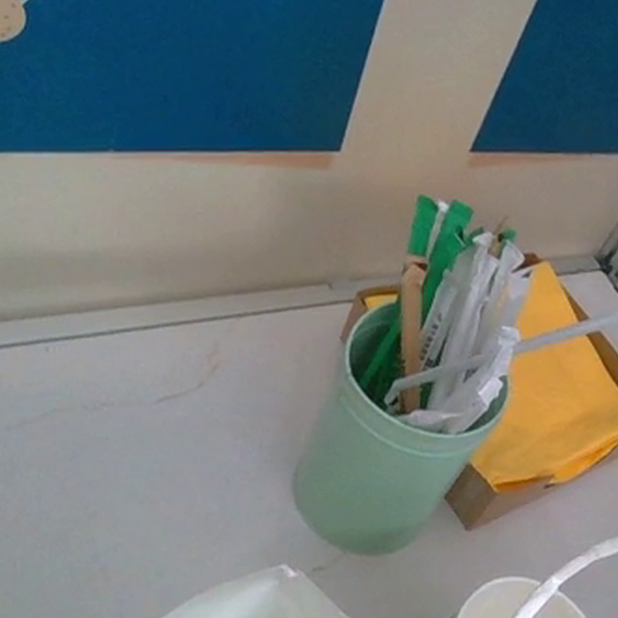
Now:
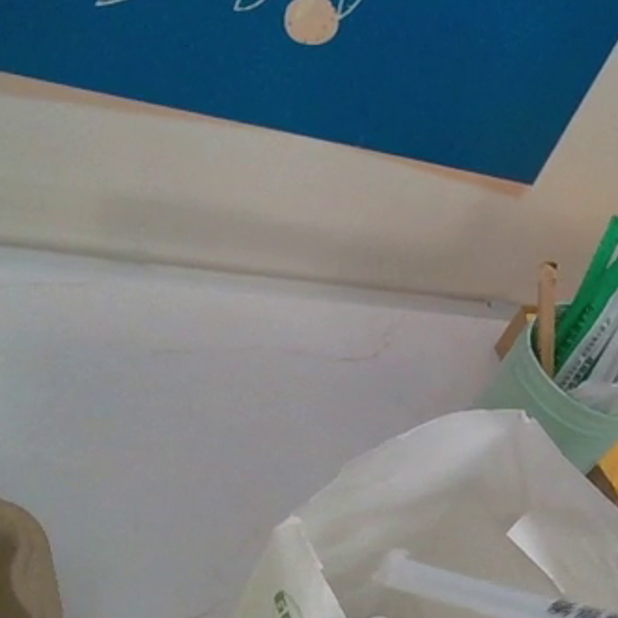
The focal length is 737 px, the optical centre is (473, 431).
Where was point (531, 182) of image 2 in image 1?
[336, 147]
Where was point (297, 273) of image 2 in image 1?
[92, 302]
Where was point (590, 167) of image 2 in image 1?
[401, 117]
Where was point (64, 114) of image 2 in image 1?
out of view
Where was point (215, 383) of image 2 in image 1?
[6, 470]
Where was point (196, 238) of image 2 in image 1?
out of view
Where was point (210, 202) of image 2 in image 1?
out of view
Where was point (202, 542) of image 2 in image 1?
out of view
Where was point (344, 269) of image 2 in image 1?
[147, 286]
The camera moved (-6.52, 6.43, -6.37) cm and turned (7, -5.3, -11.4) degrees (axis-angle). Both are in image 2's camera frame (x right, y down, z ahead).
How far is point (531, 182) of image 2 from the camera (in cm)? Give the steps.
Same point in image 1: (336, 147)
Lens distortion: small
Without the rotation = (336, 147) rotated by (-7, 5.3, 11.4) degrees = (456, 234)
Disparity in x = 456 - 531 = -75 px
Pixels from centre = 456 - 473 = -17 px
Depth = (focal length * move right - pixels from centre * move ahead) / disparity = (737 * (-6.52) - (-17) * (-6.37)) / (-75) = (-4805.24 - 108.29) / (-75) = -4913.53 / (-75) = 65.5 cm
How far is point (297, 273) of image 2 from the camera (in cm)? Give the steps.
Same point in image 1: (92, 302)
Lens distortion: small
Without the rotation = (92, 302) rotated by (-7, 5.3, 11.4) degrees = (202, 334)
Disparity in x = 202 - 297 = -95 px
Pixels from centre = 202 - 473 = -271 px
Depth = (focal length * move right - pixels from centre * move ahead) / disparity = (737 * (-6.52) - (-271) * (-6.37)) / (-95) = (-4805.24 - 1726.27) / (-95) = -6531.51 / (-95) = 68.8 cm
